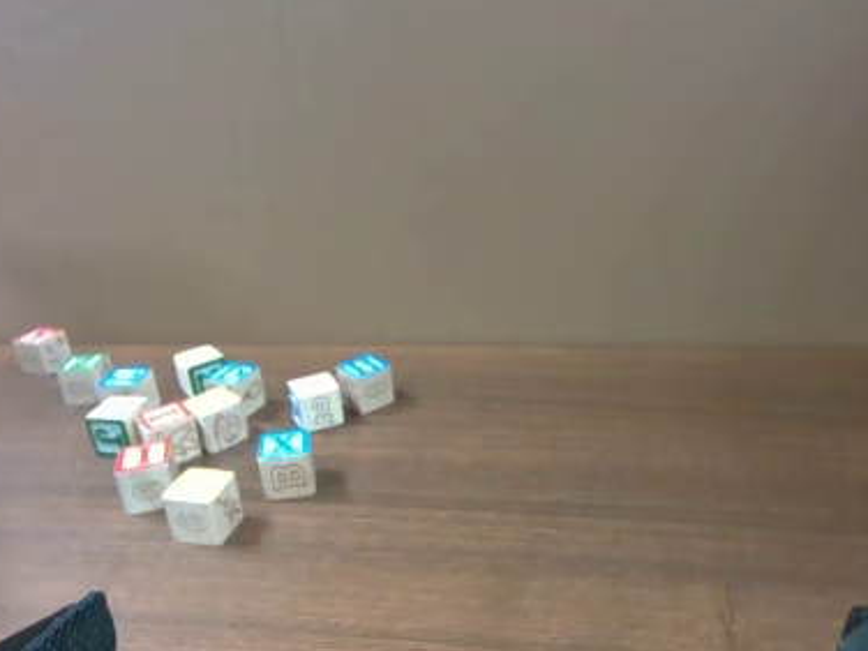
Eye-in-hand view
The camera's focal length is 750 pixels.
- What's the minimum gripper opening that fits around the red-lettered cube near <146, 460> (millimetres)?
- Just about 34 mm.
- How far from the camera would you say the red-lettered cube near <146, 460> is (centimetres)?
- It's about 43.9 cm away.
